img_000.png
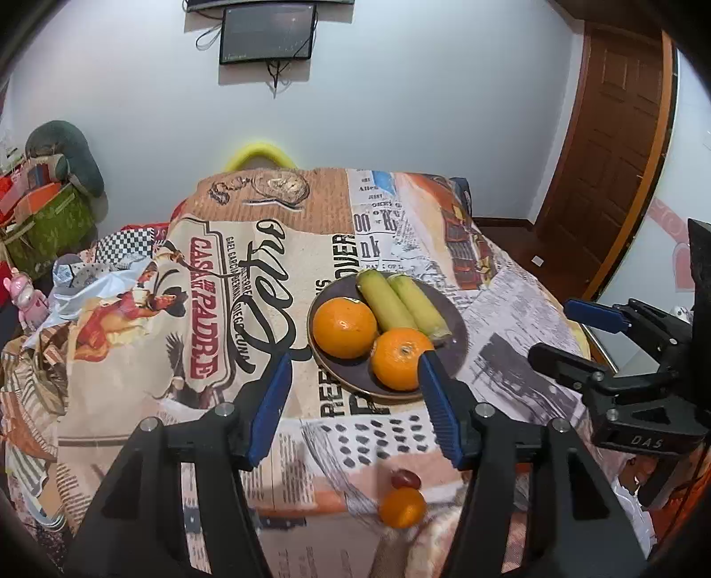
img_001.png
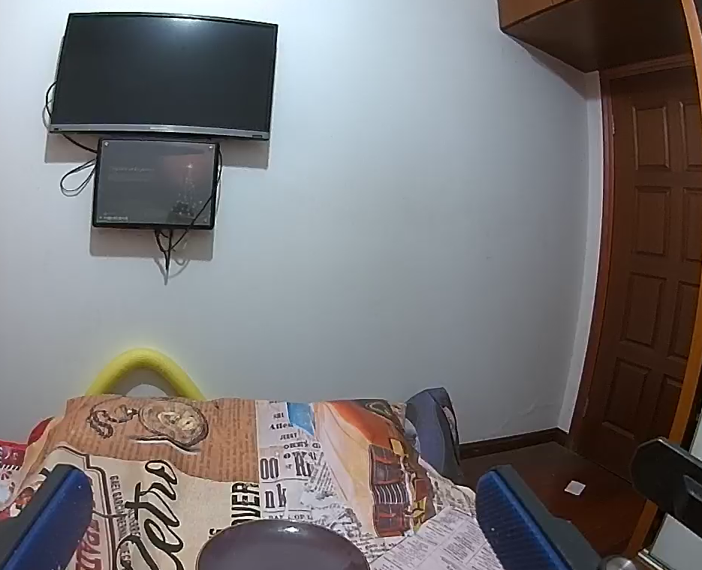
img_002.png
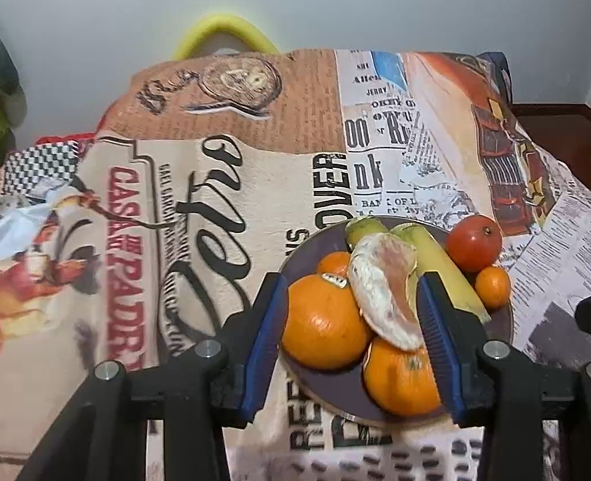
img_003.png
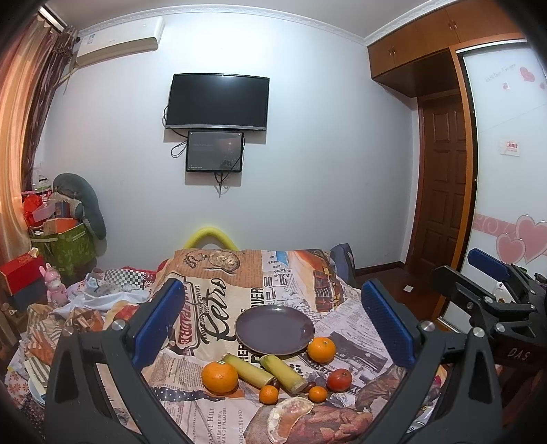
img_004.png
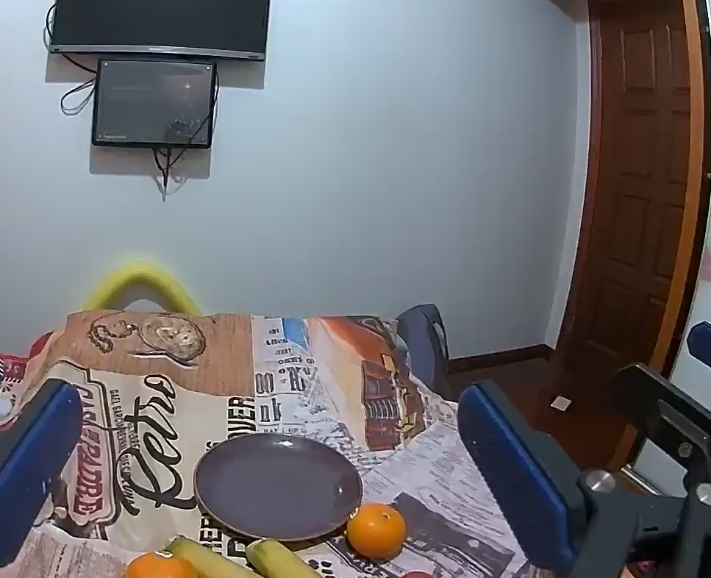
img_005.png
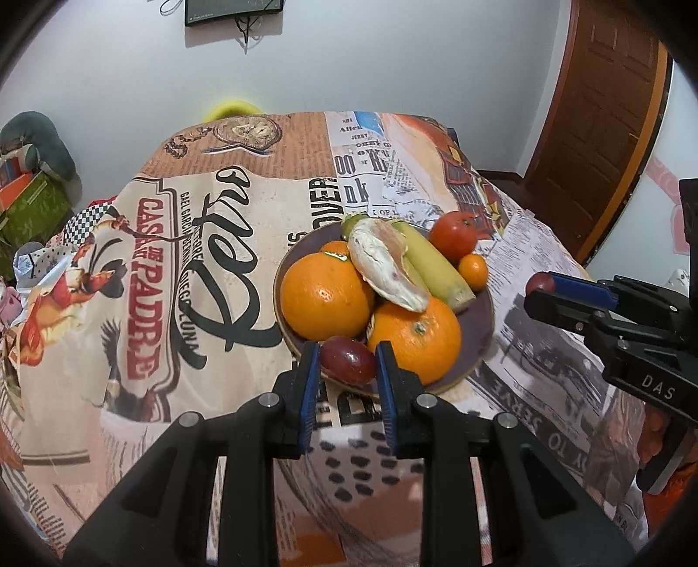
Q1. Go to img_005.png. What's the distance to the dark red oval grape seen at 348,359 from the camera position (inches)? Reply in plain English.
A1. The depth of the dark red oval grape seen at 348,359 is 4.4 inches.

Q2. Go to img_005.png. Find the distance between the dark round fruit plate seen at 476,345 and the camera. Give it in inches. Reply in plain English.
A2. Seen from the camera, the dark round fruit plate seen at 476,345 lies at a depth of 7.8 inches.

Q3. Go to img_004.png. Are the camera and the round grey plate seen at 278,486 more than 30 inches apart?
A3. No

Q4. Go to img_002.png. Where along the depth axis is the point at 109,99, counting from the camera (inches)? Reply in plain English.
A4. The camera depth at the point at 109,99 is 46.6 inches.

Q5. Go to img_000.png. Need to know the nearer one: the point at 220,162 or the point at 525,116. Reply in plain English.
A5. Between the point at 220,162 and the point at 525,116, the one closer to the camera is the point at 220,162.

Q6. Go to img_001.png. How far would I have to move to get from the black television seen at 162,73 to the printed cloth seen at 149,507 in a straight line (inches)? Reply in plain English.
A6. Taking depth into account, the black television seen at 162,73 and the printed cloth seen at 149,507 are 51.3 inches apart.

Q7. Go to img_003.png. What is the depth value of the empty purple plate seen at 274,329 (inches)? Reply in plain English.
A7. The camera sees the empty purple plate seen at 274,329 at a depth of 19.1 inches.

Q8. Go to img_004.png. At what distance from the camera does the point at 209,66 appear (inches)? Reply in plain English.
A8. The point at 209,66 is at a depth of 49.8 inches.

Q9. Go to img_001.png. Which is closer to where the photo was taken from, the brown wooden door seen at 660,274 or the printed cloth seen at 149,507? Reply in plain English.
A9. Between the brown wooden door seen at 660,274 and the printed cloth seen at 149,507, the one that comes first in depth is the printed cloth.

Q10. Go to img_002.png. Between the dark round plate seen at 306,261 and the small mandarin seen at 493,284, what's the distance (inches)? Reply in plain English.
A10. The dark round plate seen at 306,261 and the small mandarin seen at 493,284 are 6.1 inches apart.

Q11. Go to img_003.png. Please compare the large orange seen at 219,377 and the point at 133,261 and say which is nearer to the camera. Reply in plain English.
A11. In the depth comparison of the large orange seen at 219,377 and the point at 133,261, the closer one is the large orange seen at 219,377.

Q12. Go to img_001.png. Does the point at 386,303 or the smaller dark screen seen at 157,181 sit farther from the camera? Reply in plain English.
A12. Between the smaller dark screen seen at 157,181 and the point at 386,303, the one that lies farther from the camera is the point at 386,303.

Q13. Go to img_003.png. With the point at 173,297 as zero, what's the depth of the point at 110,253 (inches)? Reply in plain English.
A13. Relative to the point at 173,297, the point at 110,253 is further back by 49.0 inches.

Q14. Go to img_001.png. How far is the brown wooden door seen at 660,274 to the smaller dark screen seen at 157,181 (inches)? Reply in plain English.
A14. The brown wooden door seen at 660,274 and the smaller dark screen seen at 157,181 sit about 83.0 inches from each other.

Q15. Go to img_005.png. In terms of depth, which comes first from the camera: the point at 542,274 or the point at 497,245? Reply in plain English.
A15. From the camera's viewpoint, the closer of the point at 542,274 and the point at 497,245 is the point at 542,274.

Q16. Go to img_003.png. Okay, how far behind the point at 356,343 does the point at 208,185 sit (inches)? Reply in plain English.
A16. The extra depth of the point at 208,185 over the point at 356,343 is 40.6 inches.

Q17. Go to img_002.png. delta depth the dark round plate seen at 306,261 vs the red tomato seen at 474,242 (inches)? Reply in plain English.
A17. The depth gap between the red tomato seen at 474,242 and the farther dark round plate seen at 306,261 is 1.8 inches.

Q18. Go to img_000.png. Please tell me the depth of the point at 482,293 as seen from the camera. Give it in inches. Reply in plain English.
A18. The z-distance from the camera to the point at 482,293 is 16.1 inches.

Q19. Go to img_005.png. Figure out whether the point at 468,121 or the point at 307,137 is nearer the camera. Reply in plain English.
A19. Of the point at 307,137 and the point at 468,121, the lower depth value goes to the point at 307,137.

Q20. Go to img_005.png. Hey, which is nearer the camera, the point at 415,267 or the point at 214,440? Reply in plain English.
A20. The point at 415,267 and the point at 214,440 differ in depth, and the closer of them is the point at 214,440.

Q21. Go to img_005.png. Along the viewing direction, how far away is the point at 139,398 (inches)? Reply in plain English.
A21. By my estimate, the point at 139,398 is 5.7 inches from the camera.

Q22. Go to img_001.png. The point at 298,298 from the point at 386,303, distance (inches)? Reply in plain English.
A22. Going straight from the point at 298,298 to the point at 386,303 covers 13.9 inches.

